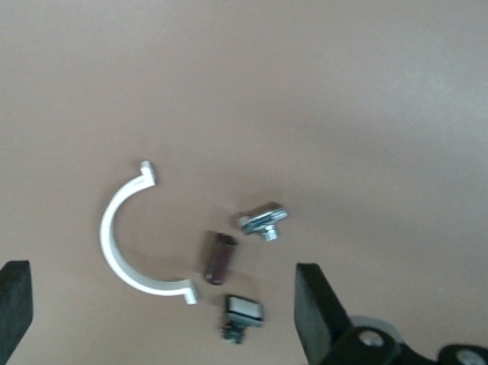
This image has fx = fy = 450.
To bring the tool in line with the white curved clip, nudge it left.
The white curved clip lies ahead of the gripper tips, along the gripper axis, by 39.9 cm.
